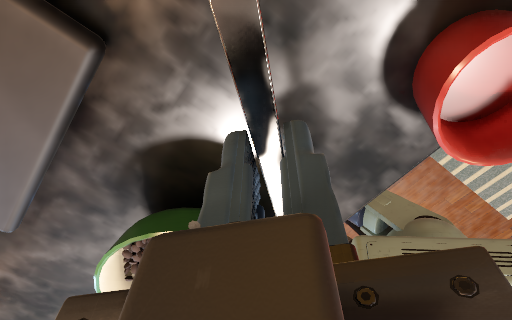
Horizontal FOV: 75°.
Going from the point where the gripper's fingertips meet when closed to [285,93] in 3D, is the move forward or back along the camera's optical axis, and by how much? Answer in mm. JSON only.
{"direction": "forward", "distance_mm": 70}

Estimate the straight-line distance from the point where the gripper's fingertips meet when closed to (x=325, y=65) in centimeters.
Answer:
9.0

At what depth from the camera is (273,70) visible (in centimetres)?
21.9

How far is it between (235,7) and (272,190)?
8.5 centimetres

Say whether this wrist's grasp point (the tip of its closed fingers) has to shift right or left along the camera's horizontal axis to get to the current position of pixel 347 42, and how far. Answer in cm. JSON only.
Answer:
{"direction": "right", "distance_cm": 5.0}

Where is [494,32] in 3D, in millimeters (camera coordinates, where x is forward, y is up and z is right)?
(164, 62, 117)

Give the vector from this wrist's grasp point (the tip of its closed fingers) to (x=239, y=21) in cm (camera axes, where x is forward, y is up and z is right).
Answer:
(-3.8, 4.5, -1.3)

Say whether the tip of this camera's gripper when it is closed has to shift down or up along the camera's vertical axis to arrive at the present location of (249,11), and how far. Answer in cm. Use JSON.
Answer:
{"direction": "up", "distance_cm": 4.8}

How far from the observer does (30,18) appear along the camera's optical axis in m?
0.186

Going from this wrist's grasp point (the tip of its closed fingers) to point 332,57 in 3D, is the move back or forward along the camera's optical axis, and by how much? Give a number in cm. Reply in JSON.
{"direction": "forward", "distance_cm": 5.6}

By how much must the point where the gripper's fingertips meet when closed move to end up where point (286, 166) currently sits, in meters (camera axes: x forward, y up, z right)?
(-0.036, -0.007, 0.004)

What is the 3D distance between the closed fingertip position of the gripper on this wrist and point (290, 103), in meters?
0.084

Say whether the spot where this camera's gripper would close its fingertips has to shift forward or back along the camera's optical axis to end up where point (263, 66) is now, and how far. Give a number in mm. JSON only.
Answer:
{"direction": "back", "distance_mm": 29}

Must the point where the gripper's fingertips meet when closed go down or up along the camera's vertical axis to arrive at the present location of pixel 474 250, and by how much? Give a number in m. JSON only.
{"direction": "down", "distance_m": 0.023}

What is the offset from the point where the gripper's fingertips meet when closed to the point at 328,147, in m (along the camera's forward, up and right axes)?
(0.094, 0.005, 0.048)

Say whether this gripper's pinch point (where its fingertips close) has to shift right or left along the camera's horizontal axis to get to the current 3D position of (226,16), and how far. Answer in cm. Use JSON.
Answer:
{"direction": "left", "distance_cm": 1.7}

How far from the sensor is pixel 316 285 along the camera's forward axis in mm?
44

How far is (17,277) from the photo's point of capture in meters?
0.350

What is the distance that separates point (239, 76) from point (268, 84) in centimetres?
1.2
